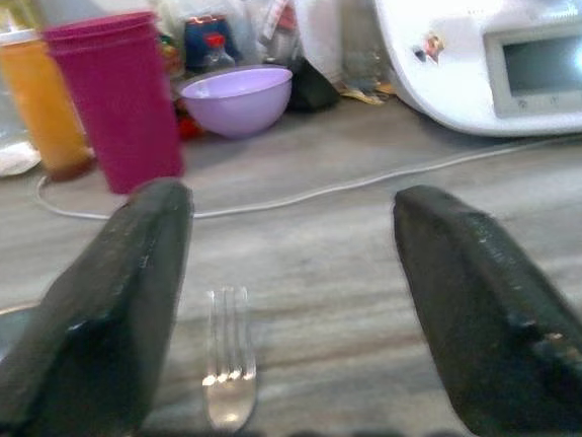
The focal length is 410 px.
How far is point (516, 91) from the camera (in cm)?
35.8
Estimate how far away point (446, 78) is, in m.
0.374
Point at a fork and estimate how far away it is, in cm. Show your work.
Position in the image: (231, 372)
Edge pixels: (208, 358), (255, 358)
Apparent size = 255 − 208 = 47 px
Physical size ≈ 2.5 cm
Depth = focal length × physical size / apparent size = 410 × 2.5 / 47 = 21.8 cm
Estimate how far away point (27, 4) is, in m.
0.588
